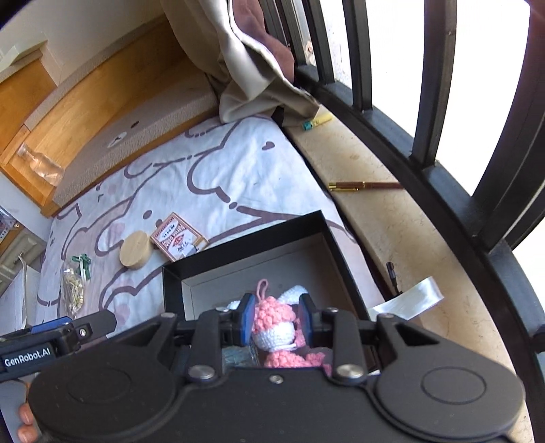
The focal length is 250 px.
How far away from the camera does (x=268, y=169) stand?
16.10 inches

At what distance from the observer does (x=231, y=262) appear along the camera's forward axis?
0.304 m

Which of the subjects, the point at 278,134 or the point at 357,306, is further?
the point at 278,134

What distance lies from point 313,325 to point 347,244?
261 millimetres

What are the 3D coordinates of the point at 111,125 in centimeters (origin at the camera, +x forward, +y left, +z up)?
(60.0, 51.1, 34.0)

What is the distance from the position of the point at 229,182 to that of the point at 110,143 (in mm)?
398

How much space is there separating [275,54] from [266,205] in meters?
0.309

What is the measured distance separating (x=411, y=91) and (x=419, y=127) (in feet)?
0.208

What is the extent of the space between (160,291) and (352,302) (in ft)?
0.849

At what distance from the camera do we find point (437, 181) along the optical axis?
0.259 m

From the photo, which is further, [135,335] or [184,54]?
[184,54]

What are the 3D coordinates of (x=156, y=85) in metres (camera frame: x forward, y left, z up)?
(0.661, 0.400, 0.498)

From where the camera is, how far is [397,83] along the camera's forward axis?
0.267 meters

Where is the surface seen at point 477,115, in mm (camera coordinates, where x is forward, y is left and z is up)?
(184, -213, 130)

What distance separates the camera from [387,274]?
1.074ft

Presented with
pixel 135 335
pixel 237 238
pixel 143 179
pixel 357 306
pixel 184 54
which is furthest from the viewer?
pixel 184 54

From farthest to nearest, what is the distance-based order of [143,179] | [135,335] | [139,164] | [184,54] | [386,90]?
1. [184,54]
2. [139,164]
3. [143,179]
4. [386,90]
5. [135,335]

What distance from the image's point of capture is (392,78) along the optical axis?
0.881 ft

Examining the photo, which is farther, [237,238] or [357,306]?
[237,238]

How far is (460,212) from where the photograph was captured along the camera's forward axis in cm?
23.3

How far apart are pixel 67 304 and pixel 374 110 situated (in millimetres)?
670

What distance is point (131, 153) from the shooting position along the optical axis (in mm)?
523

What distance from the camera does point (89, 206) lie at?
510 millimetres
